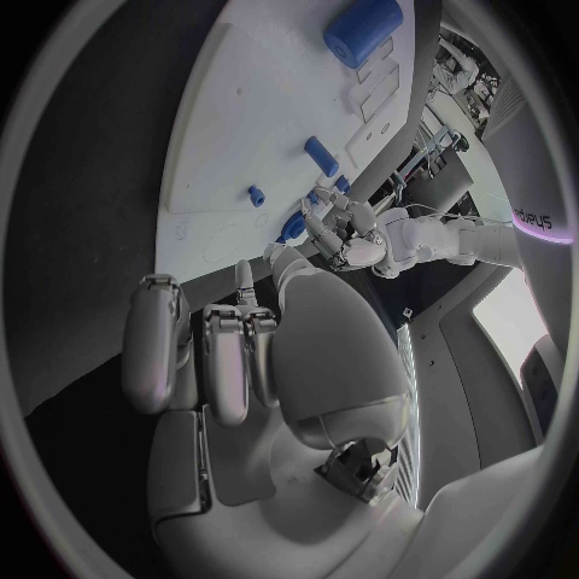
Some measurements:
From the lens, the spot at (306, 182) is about 21 cm away.
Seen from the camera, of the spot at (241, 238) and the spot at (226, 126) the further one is the spot at (241, 238).
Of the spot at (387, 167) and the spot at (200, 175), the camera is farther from the spot at (387, 167).
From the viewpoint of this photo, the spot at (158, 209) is 10 cm away.
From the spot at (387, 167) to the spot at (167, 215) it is 63 cm.
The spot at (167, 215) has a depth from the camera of 11 cm.
